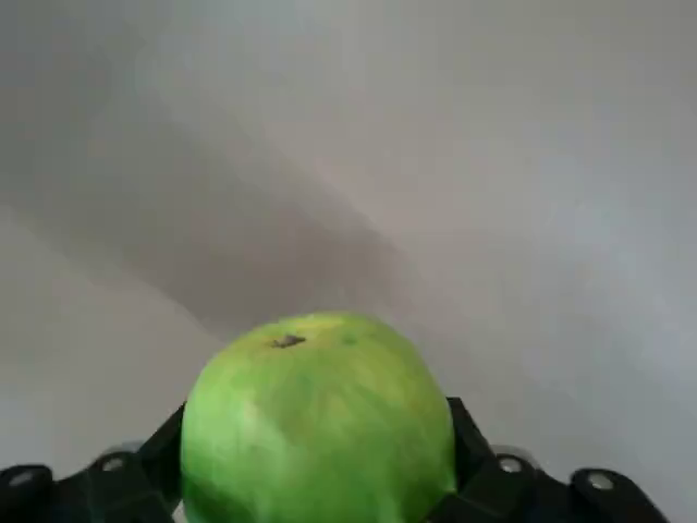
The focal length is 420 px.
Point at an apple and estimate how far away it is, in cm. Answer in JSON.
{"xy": [318, 422], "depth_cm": 10.1}
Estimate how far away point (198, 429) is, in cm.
11.0
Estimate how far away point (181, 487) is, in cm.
11.5
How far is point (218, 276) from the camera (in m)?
0.235
